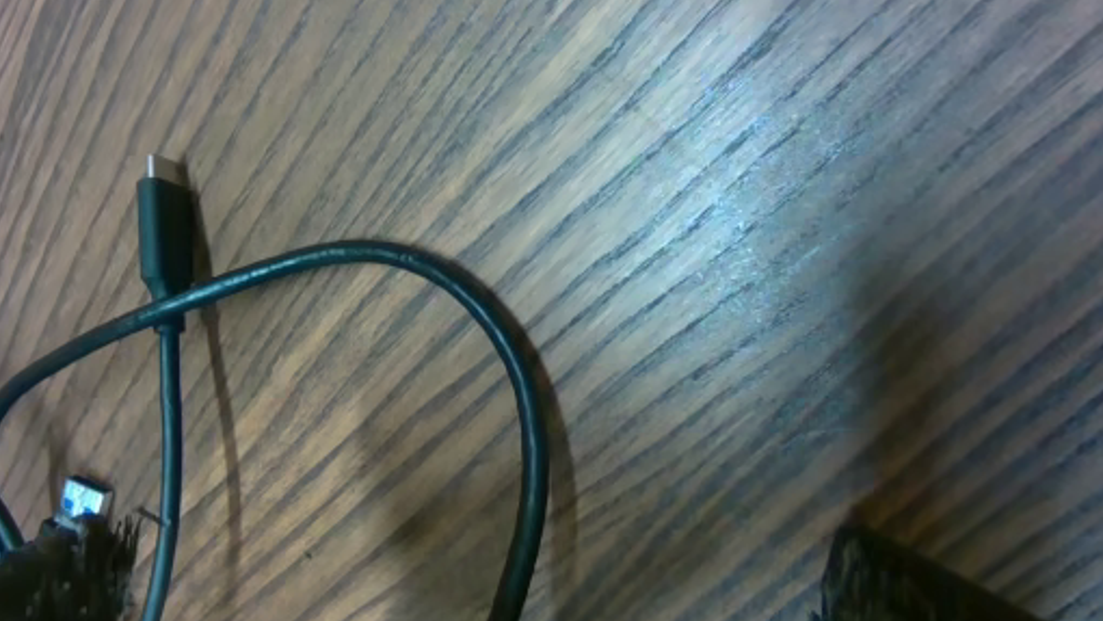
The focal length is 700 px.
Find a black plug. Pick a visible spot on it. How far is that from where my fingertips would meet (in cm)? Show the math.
Where the fingertips would meet: at (485, 557), depth ≈ 9.5 cm
Black plug: at (158, 219), depth ≈ 15.8 cm
Forward = object depth − fingertip depth = 15.8 − 9.5 = 6.3 cm
Right of the fingertips ≈ -7.4 cm
Down from the fingertips ≈ -5.3 cm
Distance = √(forward² + right² + down²) = √(6.3² + (-7.4)² + (-5.3)²) = 11.1 cm
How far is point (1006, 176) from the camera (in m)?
0.097
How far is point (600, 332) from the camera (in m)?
0.124
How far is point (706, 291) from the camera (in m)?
0.116
